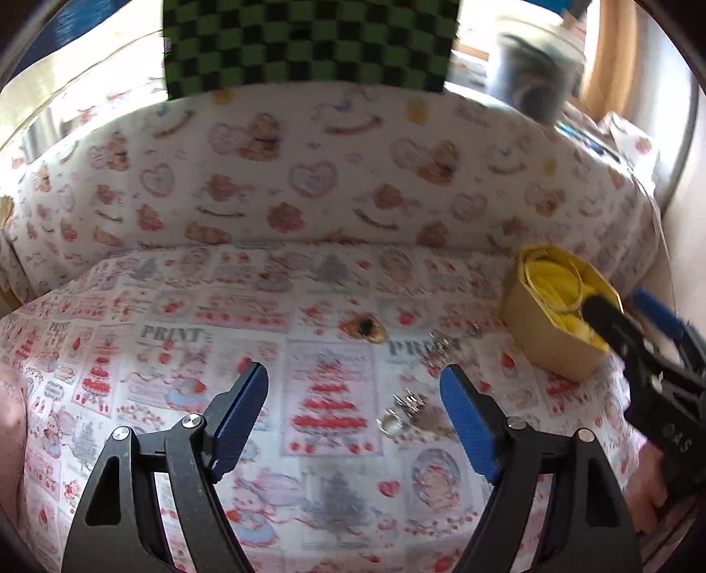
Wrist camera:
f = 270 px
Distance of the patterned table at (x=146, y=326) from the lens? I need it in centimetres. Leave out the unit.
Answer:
15.5
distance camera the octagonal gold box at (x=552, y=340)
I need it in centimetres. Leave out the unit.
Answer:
14.5
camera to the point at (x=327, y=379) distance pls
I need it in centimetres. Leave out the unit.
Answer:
15.2
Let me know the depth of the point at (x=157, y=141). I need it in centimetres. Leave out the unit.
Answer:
14.0
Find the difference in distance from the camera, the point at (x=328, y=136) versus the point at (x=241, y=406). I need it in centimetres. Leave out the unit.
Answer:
8.1
